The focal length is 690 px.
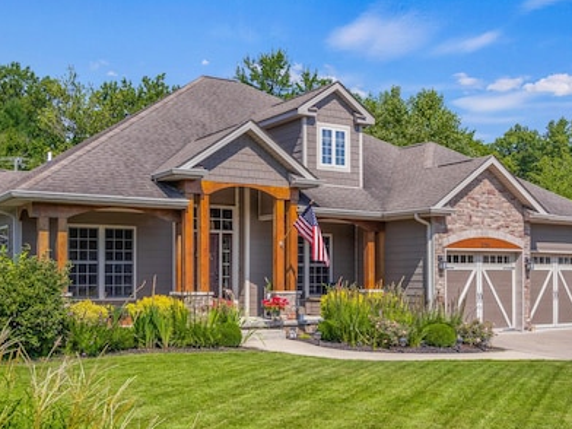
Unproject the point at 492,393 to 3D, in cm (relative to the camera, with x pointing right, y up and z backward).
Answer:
(294, -255, -982)

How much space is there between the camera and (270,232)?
19.1 meters

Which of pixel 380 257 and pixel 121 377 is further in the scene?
pixel 380 257

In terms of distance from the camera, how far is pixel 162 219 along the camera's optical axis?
17343 mm

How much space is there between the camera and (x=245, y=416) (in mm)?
7849

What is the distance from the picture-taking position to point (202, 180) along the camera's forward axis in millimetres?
16465

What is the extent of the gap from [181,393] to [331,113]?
13014mm

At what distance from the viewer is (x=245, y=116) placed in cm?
2171

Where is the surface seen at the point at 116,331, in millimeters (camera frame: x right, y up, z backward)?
(-3098, -2142, -12475)

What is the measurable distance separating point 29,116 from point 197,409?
52306 millimetres

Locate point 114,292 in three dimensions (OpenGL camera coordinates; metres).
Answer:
(-4.31, -1.96, -17.23)

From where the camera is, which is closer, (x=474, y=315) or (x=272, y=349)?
(x=272, y=349)

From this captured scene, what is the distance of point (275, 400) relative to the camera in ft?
28.6

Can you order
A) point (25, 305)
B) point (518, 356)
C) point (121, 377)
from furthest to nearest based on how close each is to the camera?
point (518, 356)
point (25, 305)
point (121, 377)

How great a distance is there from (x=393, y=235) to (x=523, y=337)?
4452mm

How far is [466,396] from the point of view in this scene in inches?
374

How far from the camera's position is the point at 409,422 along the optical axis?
26.0ft

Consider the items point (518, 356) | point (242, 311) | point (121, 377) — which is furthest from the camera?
point (242, 311)

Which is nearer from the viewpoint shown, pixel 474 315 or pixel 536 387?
pixel 536 387

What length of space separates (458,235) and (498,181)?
7.23ft

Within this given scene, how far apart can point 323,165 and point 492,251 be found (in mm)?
5441

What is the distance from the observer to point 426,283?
18.5 meters

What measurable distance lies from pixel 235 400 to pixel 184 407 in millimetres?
761
